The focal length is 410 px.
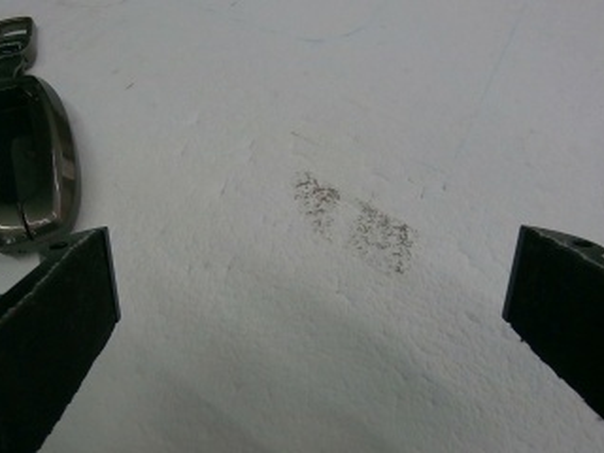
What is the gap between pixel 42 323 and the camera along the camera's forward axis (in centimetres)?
6.5

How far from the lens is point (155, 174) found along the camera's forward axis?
0.160m

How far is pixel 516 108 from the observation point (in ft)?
0.642

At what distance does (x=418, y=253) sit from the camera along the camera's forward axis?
14.8 centimetres

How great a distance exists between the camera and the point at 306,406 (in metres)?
0.117

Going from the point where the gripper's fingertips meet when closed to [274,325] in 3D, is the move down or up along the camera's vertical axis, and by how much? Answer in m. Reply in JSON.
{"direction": "down", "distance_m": 0.025}

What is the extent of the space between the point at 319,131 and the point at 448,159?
5.4cm

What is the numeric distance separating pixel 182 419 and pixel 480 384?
0.087m

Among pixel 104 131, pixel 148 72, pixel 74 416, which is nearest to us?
pixel 74 416

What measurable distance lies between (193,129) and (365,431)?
0.133 m

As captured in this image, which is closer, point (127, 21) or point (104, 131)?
point (104, 131)

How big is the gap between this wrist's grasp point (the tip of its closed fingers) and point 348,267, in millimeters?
36

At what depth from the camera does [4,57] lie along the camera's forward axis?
0.181 meters

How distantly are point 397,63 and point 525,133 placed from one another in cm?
6.8

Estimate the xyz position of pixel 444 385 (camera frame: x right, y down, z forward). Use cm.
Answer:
(4.1, 4.7, 12.3)

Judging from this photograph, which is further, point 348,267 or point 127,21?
point 127,21

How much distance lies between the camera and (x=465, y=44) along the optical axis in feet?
0.731

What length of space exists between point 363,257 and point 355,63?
11.2cm

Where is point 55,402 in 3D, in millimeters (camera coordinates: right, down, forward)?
(-43, 31, 67)

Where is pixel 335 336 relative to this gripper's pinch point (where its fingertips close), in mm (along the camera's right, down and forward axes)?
(11, 28, 16)

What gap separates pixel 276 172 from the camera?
6.47 inches

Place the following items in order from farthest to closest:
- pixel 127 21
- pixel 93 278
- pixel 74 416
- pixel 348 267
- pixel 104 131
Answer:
pixel 127 21, pixel 104 131, pixel 348 267, pixel 74 416, pixel 93 278

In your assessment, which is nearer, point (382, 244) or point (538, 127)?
point (382, 244)

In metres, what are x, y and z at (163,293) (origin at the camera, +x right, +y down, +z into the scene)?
(-0.046, 0.022, 0.132)

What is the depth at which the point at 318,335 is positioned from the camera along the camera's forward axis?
0.129 meters

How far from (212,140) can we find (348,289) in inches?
3.37

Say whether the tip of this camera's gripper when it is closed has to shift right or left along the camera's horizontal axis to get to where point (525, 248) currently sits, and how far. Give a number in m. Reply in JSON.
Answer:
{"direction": "right", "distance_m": 0.047}
